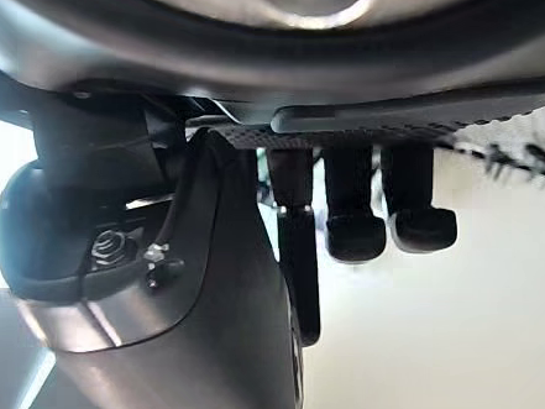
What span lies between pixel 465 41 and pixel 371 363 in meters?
1.021

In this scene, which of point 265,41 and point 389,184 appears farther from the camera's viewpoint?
point 389,184

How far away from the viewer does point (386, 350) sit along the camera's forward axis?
3.100 ft

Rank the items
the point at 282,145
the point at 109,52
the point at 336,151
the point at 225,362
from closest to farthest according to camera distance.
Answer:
the point at 109,52 < the point at 225,362 < the point at 282,145 < the point at 336,151

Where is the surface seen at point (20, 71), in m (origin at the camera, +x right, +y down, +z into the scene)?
(-0.034, -0.018, 0.050)

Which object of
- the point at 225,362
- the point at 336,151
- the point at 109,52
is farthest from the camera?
the point at 336,151

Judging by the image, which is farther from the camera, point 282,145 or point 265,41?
point 282,145

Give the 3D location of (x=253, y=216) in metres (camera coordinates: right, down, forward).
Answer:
(-0.004, 0.002, 0.075)

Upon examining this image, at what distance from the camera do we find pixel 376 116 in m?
0.066

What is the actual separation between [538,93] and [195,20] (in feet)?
0.176

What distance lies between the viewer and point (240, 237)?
0.069 metres

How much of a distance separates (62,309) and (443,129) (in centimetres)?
8.4

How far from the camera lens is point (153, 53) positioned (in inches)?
1.79

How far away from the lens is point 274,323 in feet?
0.267

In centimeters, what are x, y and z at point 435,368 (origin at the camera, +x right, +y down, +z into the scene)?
(38.4, 38.6, 88.1)

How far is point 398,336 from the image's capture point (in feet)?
3.090

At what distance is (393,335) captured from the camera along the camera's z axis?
37.38 inches

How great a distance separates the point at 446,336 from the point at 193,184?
98.7 centimetres

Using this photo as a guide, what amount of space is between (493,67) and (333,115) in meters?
0.025

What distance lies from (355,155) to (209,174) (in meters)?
0.084

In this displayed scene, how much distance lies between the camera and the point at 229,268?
0.064m

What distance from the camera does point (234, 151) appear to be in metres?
0.075

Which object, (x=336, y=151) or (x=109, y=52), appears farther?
(x=336, y=151)
